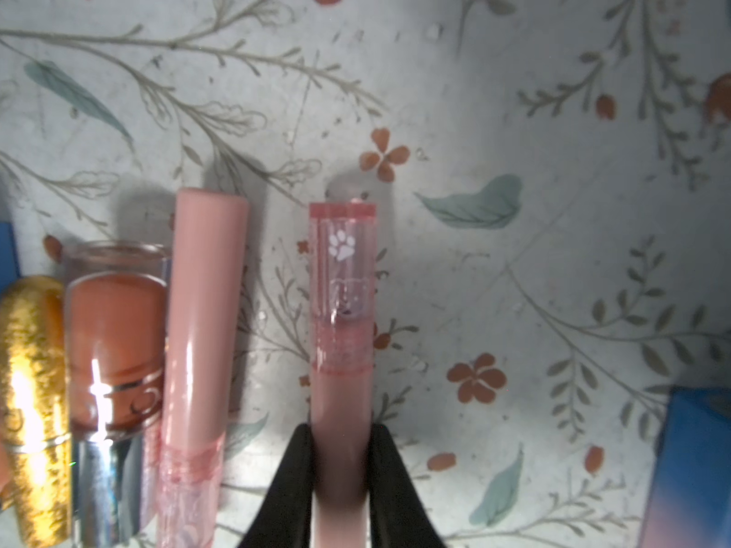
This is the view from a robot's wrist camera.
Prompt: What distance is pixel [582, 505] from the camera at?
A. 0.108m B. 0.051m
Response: A. 0.108m

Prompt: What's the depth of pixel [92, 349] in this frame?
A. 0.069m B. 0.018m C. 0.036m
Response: A. 0.069m

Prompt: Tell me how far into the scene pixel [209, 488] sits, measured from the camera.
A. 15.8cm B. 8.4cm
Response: B. 8.4cm

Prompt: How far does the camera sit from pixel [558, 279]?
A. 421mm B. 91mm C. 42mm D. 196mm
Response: B. 91mm

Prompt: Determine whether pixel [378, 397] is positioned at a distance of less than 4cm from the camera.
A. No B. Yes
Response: A. No

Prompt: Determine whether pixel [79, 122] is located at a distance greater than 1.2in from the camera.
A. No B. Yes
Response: B. Yes

